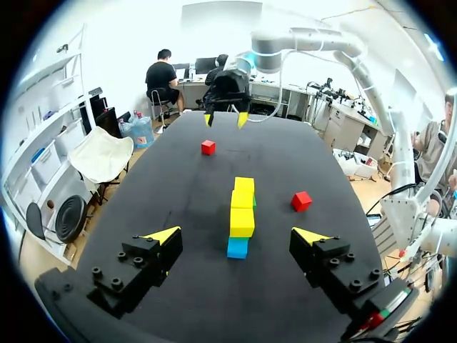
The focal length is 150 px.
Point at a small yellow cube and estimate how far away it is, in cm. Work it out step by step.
Position in the image: (241, 198)
Opposite edges: (231, 199), (253, 199)
Apparent size = 253 - 231 = 22 px
Real size ≈ 3.1 cm
Depth = focal length * real size / apparent size = 150 * 3.1 / 22 = 21.1 cm
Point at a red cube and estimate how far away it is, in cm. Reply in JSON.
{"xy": [302, 200], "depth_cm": 29.1}
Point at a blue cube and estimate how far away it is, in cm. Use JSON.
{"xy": [237, 249], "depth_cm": 21.0}
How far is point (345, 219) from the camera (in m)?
0.286
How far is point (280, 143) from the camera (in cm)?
52.5
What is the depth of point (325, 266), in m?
0.055
